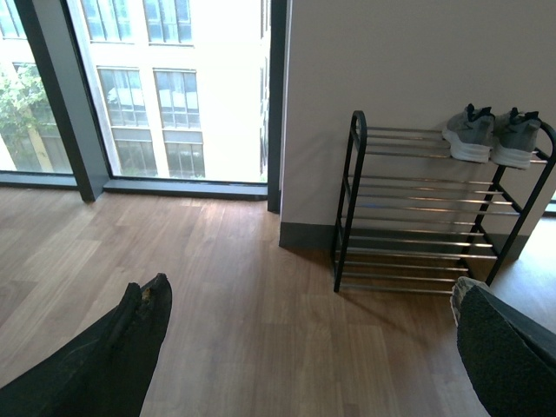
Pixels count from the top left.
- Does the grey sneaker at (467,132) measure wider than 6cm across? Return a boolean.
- true
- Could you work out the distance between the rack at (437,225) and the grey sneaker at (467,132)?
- ~37.2cm
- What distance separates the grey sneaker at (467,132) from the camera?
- ~80.7cm
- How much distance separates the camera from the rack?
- ~109.4cm
